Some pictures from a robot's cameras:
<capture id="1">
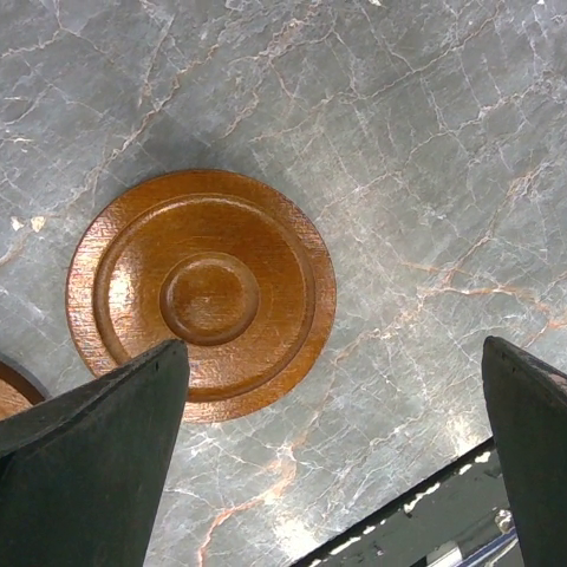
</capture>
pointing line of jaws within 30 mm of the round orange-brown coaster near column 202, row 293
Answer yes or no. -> no
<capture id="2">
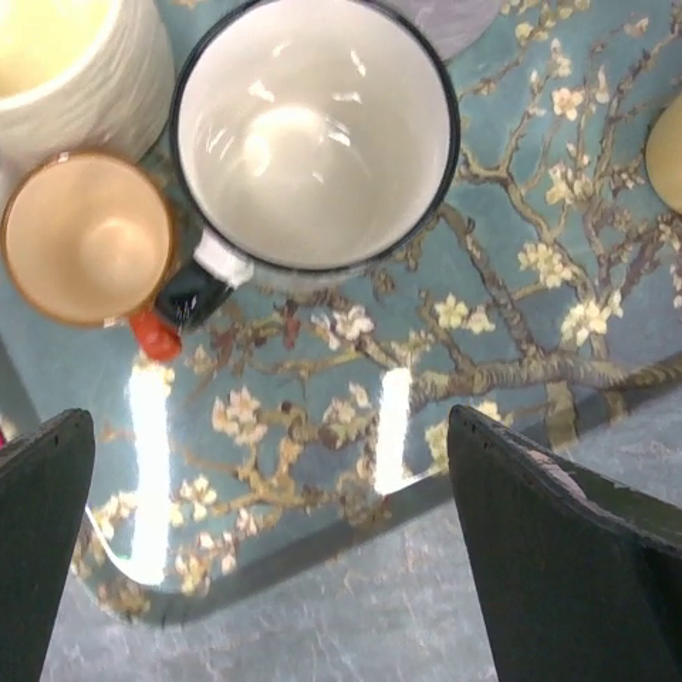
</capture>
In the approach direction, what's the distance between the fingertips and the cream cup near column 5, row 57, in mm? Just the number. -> 187
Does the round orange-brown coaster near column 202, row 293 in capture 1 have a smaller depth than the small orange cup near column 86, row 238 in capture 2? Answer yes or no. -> yes
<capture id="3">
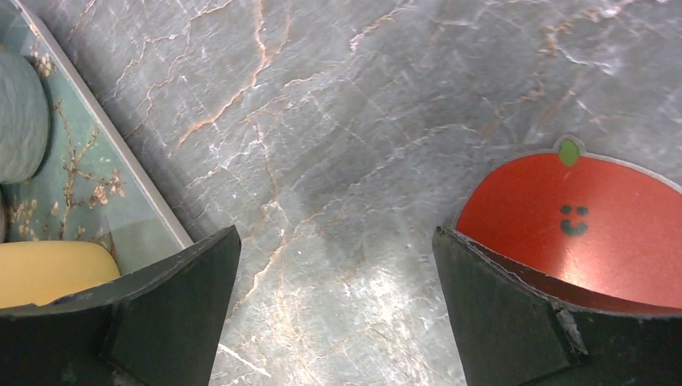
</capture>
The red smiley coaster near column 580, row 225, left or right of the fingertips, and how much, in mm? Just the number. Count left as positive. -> -93
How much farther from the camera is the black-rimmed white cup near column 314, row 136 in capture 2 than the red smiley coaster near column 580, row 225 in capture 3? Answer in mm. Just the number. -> 147
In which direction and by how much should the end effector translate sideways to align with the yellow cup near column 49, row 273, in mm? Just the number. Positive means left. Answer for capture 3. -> 166
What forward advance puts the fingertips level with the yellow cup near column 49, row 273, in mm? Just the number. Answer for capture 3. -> 8
